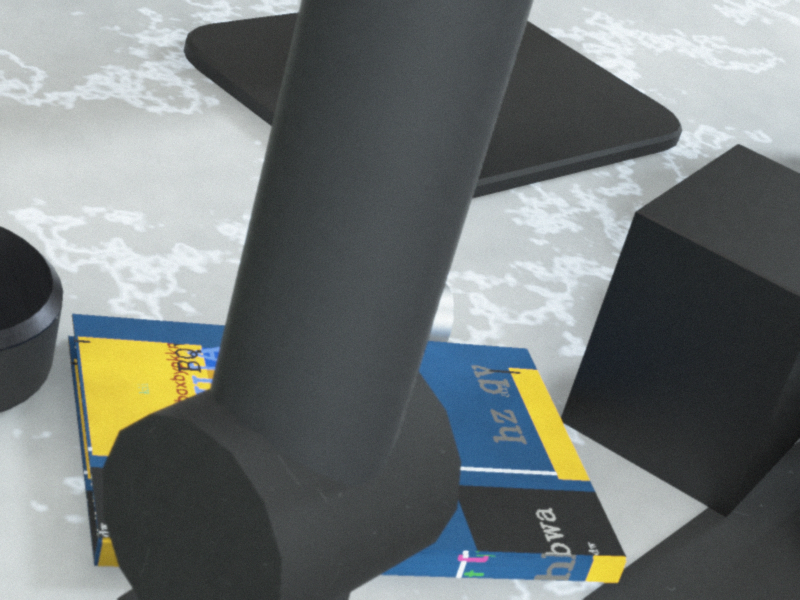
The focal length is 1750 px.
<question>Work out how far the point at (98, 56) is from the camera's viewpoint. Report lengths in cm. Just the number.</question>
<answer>82.0</answer>
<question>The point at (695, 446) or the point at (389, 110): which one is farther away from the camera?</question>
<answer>point at (695, 446)</answer>
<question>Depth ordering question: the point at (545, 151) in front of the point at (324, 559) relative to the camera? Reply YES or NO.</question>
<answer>NO</answer>
